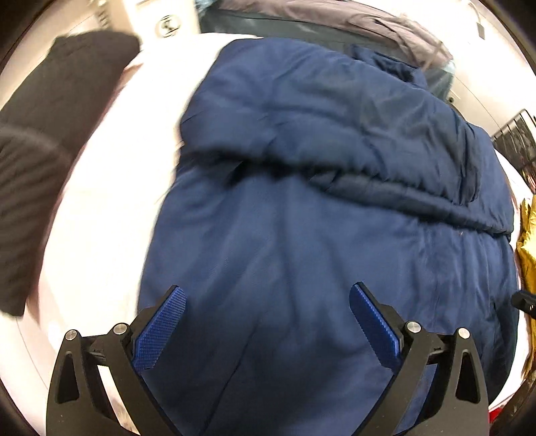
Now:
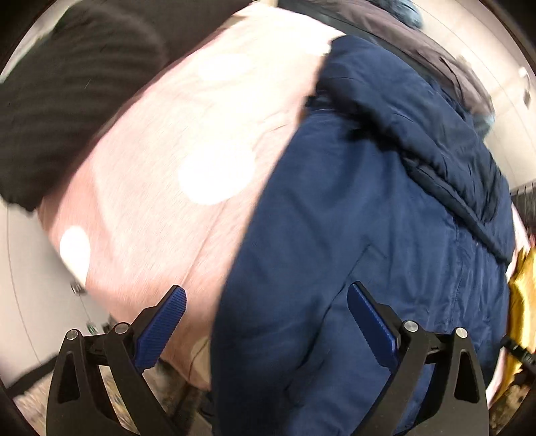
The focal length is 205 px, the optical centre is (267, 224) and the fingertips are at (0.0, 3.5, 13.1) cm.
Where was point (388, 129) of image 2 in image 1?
[265, 155]
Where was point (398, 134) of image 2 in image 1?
[281, 155]
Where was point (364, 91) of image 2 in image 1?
[223, 118]
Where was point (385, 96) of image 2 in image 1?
[269, 104]
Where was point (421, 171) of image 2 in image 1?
[341, 183]
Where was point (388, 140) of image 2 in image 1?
[277, 165]
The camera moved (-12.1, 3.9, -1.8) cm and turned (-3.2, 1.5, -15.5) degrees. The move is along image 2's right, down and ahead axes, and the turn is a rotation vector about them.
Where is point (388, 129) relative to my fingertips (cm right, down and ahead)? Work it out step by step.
Same point in image 1: (265, 155)
Lens distortion: too large to triangulate
Depth by eye ≈ 17.9 cm
Right of the camera ≈ 13.4 cm
Down from the camera ≈ -10.5 cm
From the fingertips = (right, down, depth) - fingertips = (13.4, -10.5, 17.9) - (0.0, 3.5, 13.1) = (13.4, -14.0, 4.8) cm
Would the fingertips close on that exact spot? no
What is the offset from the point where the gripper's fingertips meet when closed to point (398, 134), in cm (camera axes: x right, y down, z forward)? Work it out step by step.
Same point in image 1: (281, 155)
Lens distortion: too large to triangulate
Depth by eye ≈ 17.9 cm
Right of the camera ≈ 14.7 cm
Down from the camera ≈ -10.1 cm
From the fingertips = (right, down, depth) - fingertips = (14.7, -10.1, 17.9) - (0.0, 3.5, 13.1) = (14.7, -13.6, 4.8) cm
Would the fingertips close on that exact spot? no
